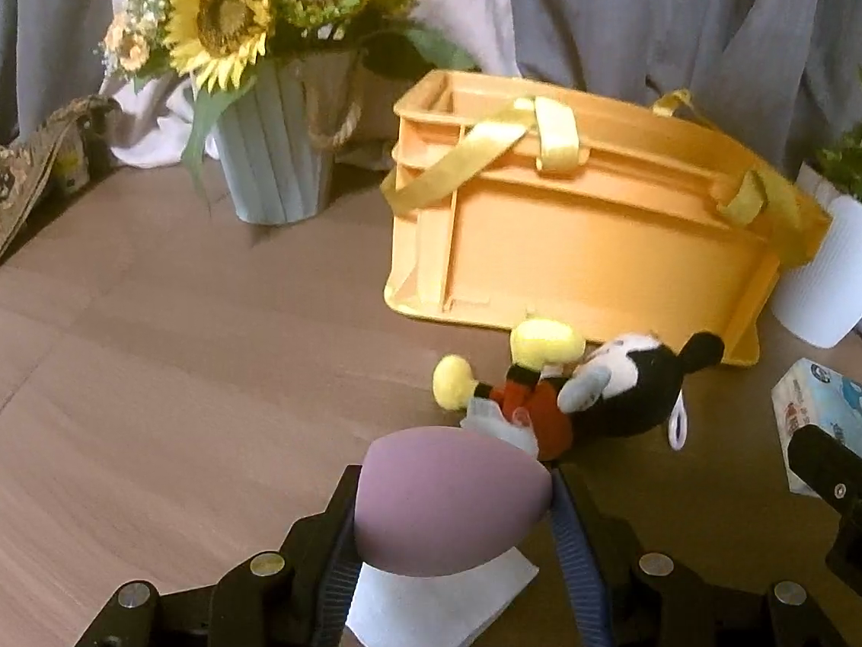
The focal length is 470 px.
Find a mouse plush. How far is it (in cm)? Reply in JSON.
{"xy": [565, 394], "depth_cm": 19.0}
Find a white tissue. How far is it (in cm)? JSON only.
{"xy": [417, 625], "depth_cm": 17.6}
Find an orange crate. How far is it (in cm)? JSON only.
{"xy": [624, 243], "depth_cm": 27.3}
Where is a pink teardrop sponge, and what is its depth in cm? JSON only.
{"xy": [447, 501], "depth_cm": 9.8}
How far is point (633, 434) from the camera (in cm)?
24.2
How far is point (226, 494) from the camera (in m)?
0.210
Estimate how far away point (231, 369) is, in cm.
27.1
